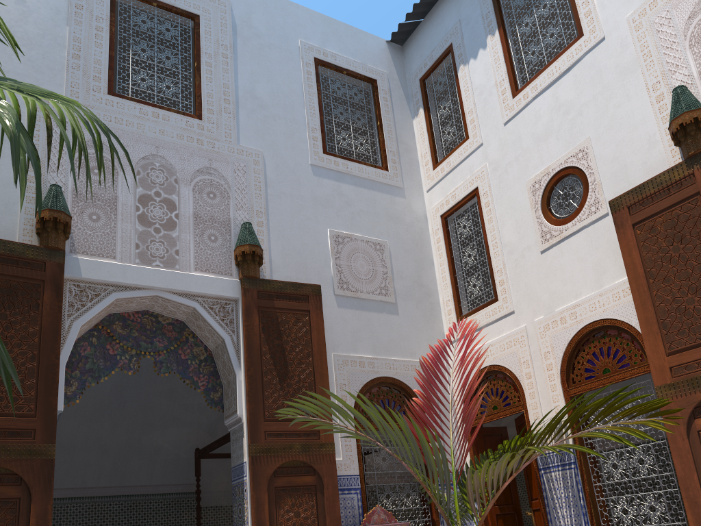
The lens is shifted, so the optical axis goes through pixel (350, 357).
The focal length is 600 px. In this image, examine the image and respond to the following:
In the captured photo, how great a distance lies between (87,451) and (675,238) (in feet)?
17.3

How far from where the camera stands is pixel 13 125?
2.08m

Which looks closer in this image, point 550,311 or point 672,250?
point 672,250

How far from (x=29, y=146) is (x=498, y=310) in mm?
3182

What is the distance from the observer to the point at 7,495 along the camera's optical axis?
2.97 metres

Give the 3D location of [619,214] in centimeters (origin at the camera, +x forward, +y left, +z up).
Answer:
(347, -156, 83)

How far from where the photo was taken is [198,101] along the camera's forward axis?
438cm

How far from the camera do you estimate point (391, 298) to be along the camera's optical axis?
4743 millimetres

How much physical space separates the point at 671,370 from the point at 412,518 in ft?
16.0

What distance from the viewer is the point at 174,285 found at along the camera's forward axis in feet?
12.6

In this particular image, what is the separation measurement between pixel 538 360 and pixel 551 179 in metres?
1.24

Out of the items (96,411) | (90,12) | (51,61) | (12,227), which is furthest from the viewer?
(96,411)

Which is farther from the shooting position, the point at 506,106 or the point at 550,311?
the point at 506,106

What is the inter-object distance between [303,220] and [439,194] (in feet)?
4.30

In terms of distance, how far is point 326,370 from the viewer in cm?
409

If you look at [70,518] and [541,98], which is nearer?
[541,98]

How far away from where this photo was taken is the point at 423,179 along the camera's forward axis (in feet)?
17.5

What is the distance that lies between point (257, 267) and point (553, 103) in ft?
7.60

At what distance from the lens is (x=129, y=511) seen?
5886mm

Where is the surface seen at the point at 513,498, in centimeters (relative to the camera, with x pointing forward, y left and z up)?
(453, -123, -106)

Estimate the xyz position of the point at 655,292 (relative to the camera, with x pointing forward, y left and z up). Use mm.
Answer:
(3256, -1656, 353)

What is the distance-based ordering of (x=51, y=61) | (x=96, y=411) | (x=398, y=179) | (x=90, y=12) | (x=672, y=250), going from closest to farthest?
(x=672, y=250) → (x=51, y=61) → (x=90, y=12) → (x=398, y=179) → (x=96, y=411)

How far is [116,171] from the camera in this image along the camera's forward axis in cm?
388
